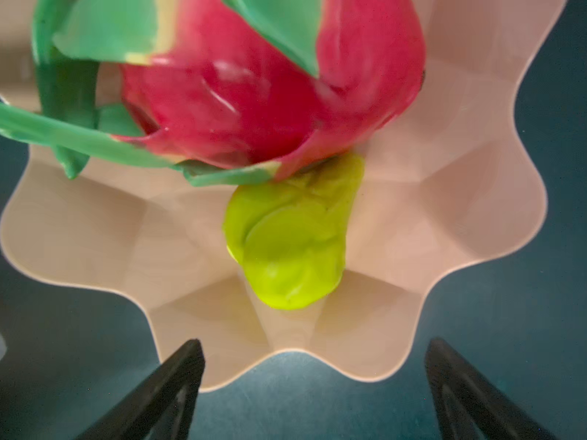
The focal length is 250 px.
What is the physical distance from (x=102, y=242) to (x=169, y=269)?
37 mm

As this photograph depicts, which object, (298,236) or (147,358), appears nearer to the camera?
(298,236)

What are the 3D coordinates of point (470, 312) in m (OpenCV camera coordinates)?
(0.139, 0.068, 0.188)

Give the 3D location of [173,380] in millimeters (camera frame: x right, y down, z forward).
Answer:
(-39, 48, 82)

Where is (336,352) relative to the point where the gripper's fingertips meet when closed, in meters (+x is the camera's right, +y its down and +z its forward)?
(0.014, 0.016, 0.038)

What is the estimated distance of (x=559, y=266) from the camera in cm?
17.8

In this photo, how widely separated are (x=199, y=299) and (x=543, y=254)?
0.248 m

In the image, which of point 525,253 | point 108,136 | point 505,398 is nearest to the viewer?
point 505,398

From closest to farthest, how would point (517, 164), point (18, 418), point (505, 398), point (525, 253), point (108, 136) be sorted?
point (505, 398)
point (108, 136)
point (517, 164)
point (525, 253)
point (18, 418)

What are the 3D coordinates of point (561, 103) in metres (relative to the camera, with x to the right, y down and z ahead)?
(0.182, -0.073, 0.158)

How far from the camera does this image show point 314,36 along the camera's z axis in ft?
0.238

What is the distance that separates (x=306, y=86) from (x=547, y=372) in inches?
11.21

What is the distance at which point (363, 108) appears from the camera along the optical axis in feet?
0.291

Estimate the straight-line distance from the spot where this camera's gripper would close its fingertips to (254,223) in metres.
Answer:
0.060

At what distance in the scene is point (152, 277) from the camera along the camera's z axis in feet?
0.489

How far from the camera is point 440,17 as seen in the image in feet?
0.385

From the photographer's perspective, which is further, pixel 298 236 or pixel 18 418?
pixel 18 418

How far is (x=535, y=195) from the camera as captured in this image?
10.5 cm

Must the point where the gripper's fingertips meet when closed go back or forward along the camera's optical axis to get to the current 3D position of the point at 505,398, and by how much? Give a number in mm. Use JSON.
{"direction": "back", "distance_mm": 28}

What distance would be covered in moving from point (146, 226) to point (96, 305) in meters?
0.092

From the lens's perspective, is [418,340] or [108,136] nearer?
[108,136]

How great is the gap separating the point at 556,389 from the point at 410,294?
0.198 meters

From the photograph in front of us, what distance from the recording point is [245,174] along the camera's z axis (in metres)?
0.098

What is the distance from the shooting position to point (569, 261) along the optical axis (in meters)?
0.177

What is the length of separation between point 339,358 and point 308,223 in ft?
0.236

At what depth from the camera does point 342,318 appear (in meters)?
0.143

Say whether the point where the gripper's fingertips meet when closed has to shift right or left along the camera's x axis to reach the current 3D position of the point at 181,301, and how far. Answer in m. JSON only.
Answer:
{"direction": "left", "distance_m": 0.075}
